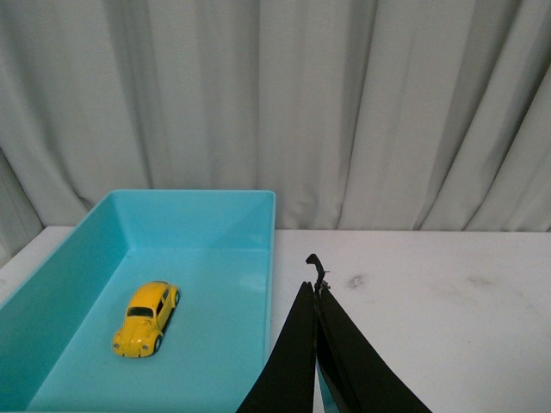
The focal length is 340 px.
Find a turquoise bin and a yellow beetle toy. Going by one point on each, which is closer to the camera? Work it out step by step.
Turquoise bin: at (258, 259), depth ≈ 51.9 cm
Yellow beetle toy: at (145, 320), depth ≈ 36.6 cm
Comparison: 36.6 < 51.9
Closer to the camera: yellow beetle toy
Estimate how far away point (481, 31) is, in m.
0.415
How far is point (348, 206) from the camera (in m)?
0.561
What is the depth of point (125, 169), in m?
0.507
